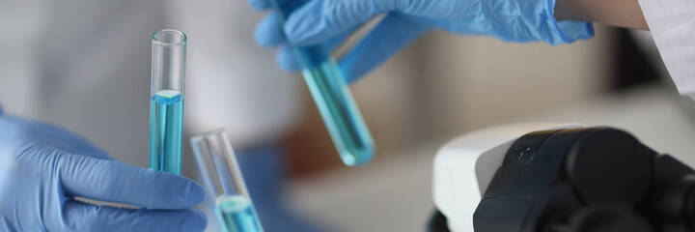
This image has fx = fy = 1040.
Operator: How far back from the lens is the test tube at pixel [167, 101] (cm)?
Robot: 47.8 cm.
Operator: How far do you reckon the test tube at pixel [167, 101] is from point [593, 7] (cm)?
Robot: 21.4 cm.
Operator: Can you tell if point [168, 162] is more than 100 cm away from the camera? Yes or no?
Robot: No.
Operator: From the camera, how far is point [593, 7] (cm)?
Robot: 51.8 cm.
